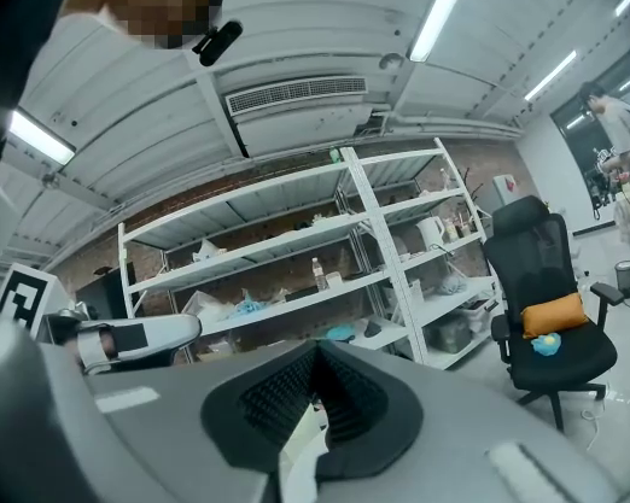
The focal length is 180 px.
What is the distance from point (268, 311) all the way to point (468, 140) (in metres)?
3.84

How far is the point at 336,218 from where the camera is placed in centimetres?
117.7

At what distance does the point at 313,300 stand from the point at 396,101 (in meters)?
2.20

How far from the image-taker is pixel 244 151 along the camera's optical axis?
72.87 inches

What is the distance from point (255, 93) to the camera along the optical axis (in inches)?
45.79

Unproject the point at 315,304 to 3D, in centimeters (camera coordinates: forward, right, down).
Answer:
(169.0, 0.5, 50.5)

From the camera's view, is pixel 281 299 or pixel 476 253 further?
pixel 476 253

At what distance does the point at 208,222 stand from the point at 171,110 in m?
1.11

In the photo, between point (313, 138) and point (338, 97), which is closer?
point (338, 97)

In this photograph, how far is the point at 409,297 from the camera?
3.591ft

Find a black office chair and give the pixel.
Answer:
[531, 259]

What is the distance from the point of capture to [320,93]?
1281mm

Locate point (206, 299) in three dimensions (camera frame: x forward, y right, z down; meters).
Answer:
(1.174, -0.773, 0.345)

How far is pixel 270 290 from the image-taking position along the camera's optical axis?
1.69 m

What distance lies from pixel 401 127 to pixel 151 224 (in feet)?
8.84

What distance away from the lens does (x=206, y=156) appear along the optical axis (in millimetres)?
1855

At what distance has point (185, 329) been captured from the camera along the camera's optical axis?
0.416 feet

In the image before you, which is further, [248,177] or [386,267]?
[248,177]
